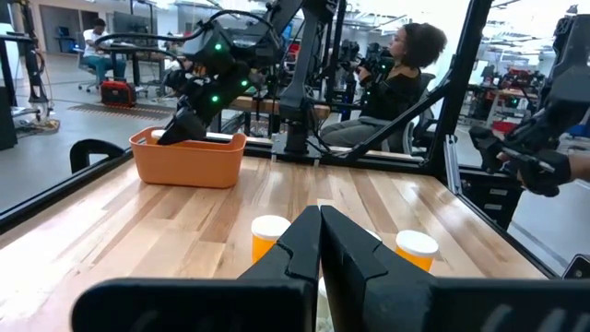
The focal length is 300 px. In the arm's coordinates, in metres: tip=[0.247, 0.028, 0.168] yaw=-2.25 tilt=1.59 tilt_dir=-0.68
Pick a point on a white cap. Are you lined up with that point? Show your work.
White cap: at (417, 243)
Going straight down, the gripper lands: below the picture
Error right in the picture ≈ 0.136 m
Error up in the picture ≈ 0.188 m
Picture right, in the arm's axes = (cos(yaw), sin(yaw)) = (cos(-2.25), sin(-2.25)) = (-0.628, -0.778)
Picture up, in the arm's axes = (-sin(yaw), cos(yaw)) = (0.778, -0.628)
Move = error right × picture right + error up × picture up = 0.136 × (-0.628, -0.778) + 0.188 × (0.778, -0.628) = (0.061, -0.224) m
New position = tip + move = (0.247, 0.028) + (0.061, -0.224) = (0.308, -0.196) m
Distance to move = √(0.061² + (-0.224)²) = 0.232 m
Lined up (within 0.02 m)? 0.232 ≥ 0.02, so no
